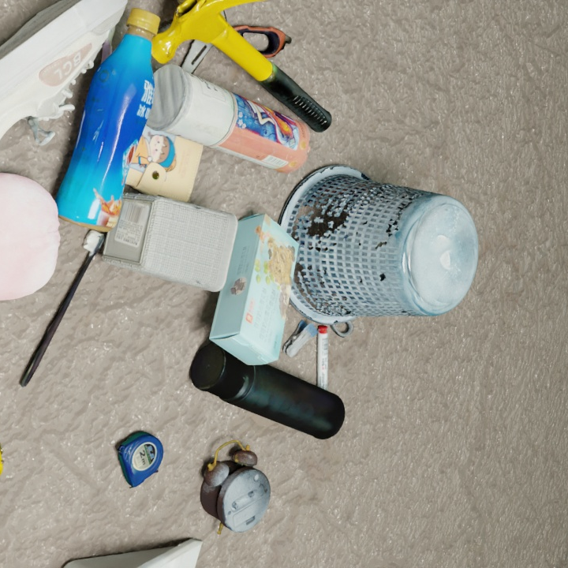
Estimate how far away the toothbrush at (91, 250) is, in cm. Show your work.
Edge pixels: (98, 231), (20, 386)
Actual span parallel to the image plane ≈ 18.2 cm
Apparent span = √((98 - 20)² + (386 - 231)²) = 174 px
Focal length ≈ 720 px
Depth = focal length · actual span / apparent span = 720 · 18.2 / 174 = 75.3 cm
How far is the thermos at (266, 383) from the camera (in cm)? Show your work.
Edge pixels: (191, 362), (343, 422)
Actual span parallel to the image plane ≈ 21.5 cm
Apparent span = √((343 - 191)² + (422 - 362)²) = 163 px
Depth = focal length · actual span / apparent span = 720 · 21.5 / 163 = 95.0 cm
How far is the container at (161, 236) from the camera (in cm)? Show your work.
Edge pixels: (106, 235), (229, 265)
Actual span parallel to the image plane ≈ 13.8 cm
Apparent span = √((229 - 106)² + (265 - 235)²) = 127 px
Depth = focal length · actual span / apparent span = 720 · 13.8 / 127 = 78.2 cm
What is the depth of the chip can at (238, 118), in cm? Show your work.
Edge pixels: (154, 94), (309, 146)
Actual span parallel to the image plane ≈ 18.9 cm
Apparent span = √((309 - 154)² + (146 - 94)²) = 163 px
Depth = focal length · actual span / apparent span = 720 · 18.9 / 163 = 83.5 cm
